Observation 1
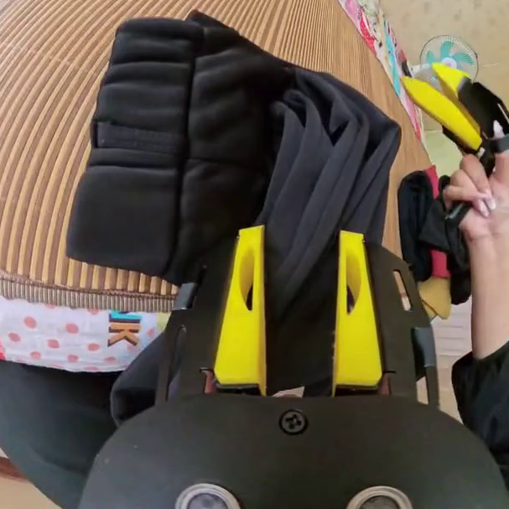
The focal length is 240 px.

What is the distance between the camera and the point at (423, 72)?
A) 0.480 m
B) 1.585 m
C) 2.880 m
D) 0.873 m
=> D
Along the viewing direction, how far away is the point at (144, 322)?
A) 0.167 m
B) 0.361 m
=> A
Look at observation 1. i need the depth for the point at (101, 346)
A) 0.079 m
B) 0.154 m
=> B
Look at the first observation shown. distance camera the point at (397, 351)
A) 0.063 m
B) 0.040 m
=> A
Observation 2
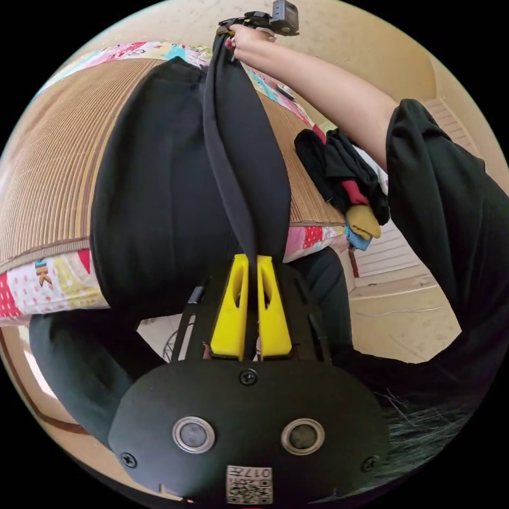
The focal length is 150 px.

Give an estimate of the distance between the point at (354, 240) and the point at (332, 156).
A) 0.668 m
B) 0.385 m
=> B
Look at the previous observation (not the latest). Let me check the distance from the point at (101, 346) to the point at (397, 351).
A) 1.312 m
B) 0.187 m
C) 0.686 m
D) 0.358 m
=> B
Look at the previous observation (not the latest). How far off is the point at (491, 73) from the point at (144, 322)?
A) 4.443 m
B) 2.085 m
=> B
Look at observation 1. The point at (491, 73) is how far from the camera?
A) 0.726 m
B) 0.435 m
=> A
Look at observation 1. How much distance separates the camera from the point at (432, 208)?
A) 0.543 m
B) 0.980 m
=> A
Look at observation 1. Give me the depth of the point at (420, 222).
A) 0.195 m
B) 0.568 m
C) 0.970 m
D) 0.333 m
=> B
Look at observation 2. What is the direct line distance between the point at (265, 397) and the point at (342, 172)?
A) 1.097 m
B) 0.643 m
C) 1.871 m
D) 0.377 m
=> B
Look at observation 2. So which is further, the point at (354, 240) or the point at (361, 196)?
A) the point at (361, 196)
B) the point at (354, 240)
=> B
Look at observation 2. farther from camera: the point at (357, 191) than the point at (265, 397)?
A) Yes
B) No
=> A
